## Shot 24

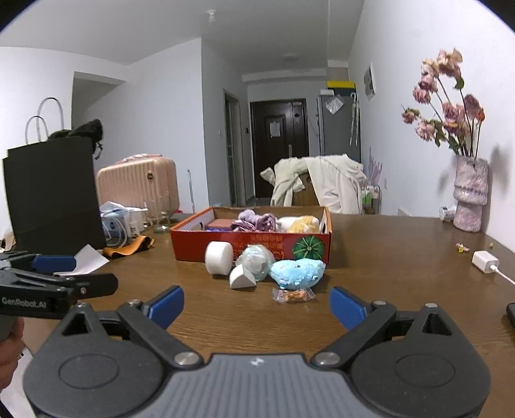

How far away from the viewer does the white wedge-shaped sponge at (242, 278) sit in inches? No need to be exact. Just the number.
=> 15
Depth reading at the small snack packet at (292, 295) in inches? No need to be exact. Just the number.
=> 13
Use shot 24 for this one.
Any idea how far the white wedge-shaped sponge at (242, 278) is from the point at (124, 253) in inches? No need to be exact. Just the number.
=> 14
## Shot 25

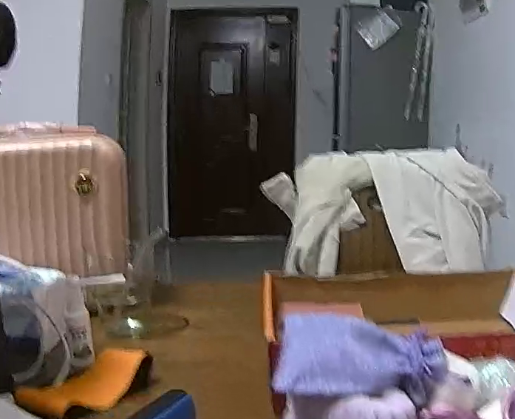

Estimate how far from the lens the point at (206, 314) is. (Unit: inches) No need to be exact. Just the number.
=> 29
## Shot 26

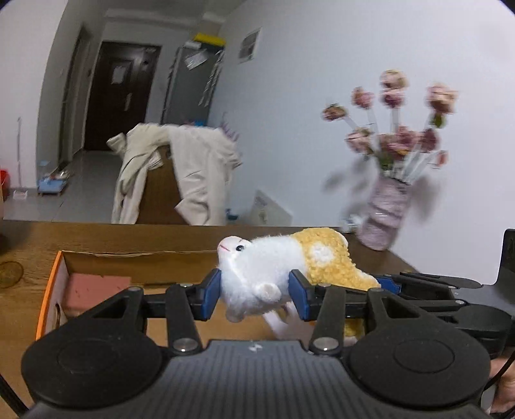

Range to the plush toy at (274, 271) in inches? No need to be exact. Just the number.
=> 6
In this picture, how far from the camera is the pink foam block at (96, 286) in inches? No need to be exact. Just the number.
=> 11
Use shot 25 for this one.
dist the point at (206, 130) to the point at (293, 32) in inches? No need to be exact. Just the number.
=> 47
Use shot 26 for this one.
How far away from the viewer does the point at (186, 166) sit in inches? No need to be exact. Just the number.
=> 39
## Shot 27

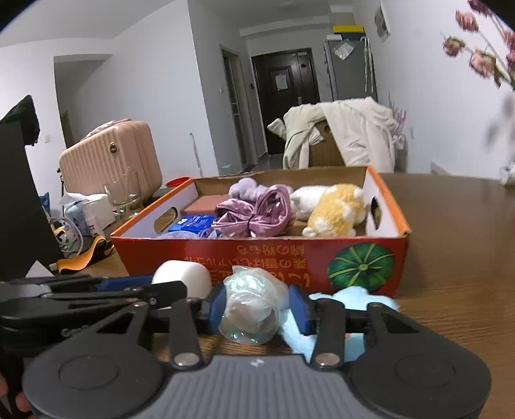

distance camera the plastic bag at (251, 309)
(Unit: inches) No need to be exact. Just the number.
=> 6
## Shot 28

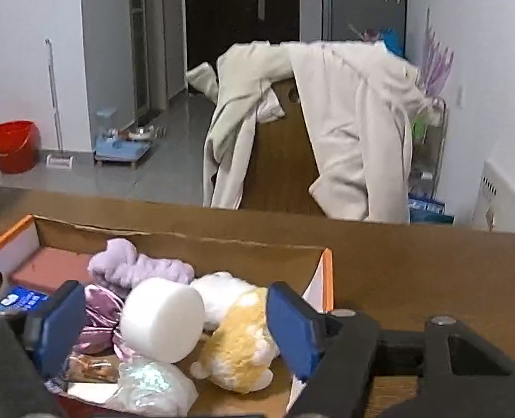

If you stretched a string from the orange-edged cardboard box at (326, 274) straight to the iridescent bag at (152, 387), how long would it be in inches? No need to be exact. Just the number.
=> 7
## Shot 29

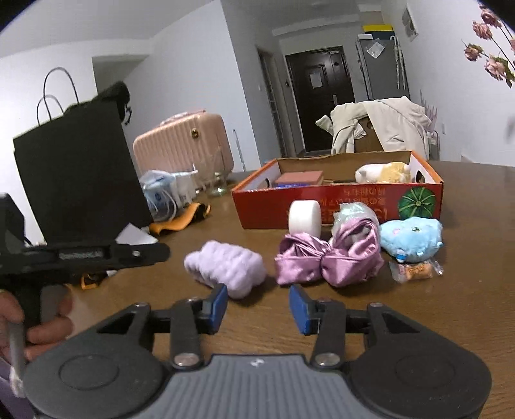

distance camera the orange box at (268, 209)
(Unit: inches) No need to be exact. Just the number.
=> 15
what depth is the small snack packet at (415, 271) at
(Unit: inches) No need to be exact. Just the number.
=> 8
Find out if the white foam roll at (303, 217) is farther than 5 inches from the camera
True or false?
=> True.
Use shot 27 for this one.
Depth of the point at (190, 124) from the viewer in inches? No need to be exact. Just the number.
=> 102
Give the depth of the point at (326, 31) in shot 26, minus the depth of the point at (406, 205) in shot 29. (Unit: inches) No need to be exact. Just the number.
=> 28
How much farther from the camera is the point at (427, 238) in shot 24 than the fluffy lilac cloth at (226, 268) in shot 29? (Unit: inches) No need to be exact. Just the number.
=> 11
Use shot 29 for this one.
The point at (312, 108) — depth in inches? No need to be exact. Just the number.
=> 167
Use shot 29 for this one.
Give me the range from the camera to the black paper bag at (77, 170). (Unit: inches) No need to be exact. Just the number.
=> 14
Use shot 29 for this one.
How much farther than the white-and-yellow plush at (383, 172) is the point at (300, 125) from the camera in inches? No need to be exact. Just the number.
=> 162
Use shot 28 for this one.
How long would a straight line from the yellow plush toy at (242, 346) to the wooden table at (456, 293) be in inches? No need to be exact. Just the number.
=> 11
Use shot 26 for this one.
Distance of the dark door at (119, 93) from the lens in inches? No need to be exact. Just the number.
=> 134
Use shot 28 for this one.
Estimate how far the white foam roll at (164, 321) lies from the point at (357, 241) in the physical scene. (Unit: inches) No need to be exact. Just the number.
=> 14
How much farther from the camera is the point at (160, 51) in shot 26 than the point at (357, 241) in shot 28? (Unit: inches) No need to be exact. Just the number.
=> 108
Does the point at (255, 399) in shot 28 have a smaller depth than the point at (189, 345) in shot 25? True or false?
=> True.
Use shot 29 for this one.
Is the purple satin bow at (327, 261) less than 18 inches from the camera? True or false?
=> True.
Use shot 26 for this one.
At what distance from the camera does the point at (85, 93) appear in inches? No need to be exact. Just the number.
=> 117
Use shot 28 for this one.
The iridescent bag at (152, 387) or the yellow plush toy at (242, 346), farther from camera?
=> yellow plush toy
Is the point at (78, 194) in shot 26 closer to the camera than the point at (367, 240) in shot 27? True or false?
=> False.
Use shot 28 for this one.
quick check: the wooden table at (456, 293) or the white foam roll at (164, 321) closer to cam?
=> white foam roll
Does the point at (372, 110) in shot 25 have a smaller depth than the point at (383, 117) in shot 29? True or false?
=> False.
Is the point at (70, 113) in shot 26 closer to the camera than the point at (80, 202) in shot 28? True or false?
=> False.
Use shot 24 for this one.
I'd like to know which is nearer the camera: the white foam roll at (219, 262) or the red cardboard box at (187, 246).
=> white foam roll
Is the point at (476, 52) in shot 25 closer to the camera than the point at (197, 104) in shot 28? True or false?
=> True.
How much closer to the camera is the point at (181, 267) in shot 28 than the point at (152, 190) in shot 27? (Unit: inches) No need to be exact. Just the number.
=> 7
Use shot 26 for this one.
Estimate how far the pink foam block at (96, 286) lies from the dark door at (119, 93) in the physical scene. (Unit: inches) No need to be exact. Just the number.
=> 177
